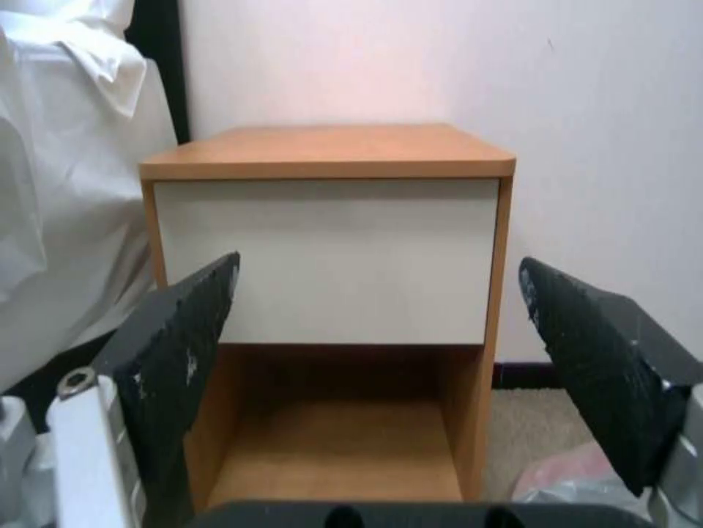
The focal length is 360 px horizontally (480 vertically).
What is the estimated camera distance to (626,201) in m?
0.67

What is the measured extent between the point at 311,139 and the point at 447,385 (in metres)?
0.36

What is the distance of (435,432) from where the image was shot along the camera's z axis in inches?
23.80

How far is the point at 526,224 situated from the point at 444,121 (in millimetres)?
222

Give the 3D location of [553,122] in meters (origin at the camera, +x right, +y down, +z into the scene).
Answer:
(0.357, -0.188, 0.643)

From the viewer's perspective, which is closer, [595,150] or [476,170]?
[476,170]

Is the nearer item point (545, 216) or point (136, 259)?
point (136, 259)

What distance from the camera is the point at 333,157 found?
359 mm

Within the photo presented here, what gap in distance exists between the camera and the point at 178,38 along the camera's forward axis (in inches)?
24.52

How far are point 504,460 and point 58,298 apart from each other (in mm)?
674

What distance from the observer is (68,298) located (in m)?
0.34

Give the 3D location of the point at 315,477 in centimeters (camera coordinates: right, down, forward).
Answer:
(-5.8, 24.4, 54.2)

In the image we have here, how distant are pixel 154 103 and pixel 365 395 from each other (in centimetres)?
51.2

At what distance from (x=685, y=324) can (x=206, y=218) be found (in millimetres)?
909

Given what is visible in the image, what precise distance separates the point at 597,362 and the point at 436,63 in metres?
0.62

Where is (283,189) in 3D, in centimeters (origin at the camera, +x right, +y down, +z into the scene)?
(-7.1, -5.5, 36.6)

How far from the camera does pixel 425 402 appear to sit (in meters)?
0.66

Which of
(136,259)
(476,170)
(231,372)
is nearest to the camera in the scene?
(476,170)

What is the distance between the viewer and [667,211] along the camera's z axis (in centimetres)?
67.2

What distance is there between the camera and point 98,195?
0.39 metres

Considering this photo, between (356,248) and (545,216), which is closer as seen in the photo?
(356,248)

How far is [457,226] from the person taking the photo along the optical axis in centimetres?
37.2

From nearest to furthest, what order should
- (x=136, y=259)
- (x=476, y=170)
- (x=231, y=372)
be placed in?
(x=476, y=170) → (x=136, y=259) → (x=231, y=372)
